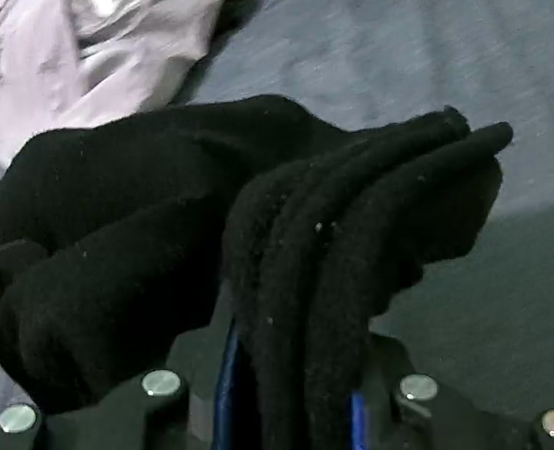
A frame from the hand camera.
Measure point x=388, y=256 to point x=68, y=4, straight line. Measure in mm. A rough figure will do.
=> 793 millimeters
From this vantage point, how far off is point x=444, y=34? Measure in mm. A rough figure will do.
=> 572 millimeters
Is point x=388, y=256 less than 200 millimeters away from where the picture was taken? Answer yes or no.
=> yes
Estimate depth: point x=406, y=400. Measure in mm. A rough figure will do.
=> 73 millimeters
closer to camera: point x=511, y=382 or point x=492, y=283?
=> point x=511, y=382
I want to know how far point x=68, y=4 is from the camera. Measure in mm. A rough figure will do.
=> 683 millimeters
i need the depth for point x=377, y=432
Measure in mm. A rough figure will do.
=> 69 millimeters
What's the 3D distance point x=377, y=432 to point x=492, y=283? Measure in mm. A rough figure will do.
=> 323 millimeters
